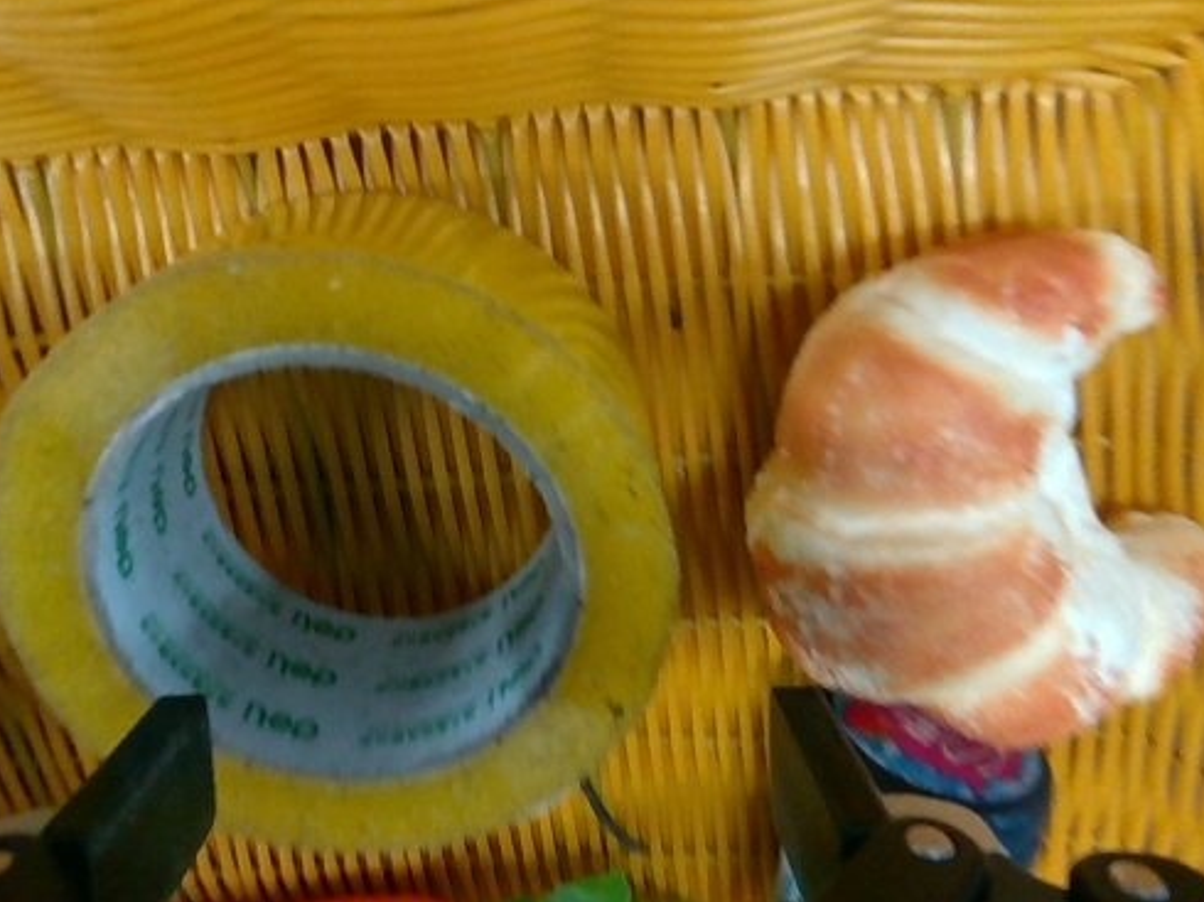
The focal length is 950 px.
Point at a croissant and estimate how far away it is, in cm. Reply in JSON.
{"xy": [969, 478], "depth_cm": 15.0}
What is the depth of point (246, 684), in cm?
17.8
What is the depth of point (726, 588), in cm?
20.2
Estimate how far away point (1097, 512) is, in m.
0.189
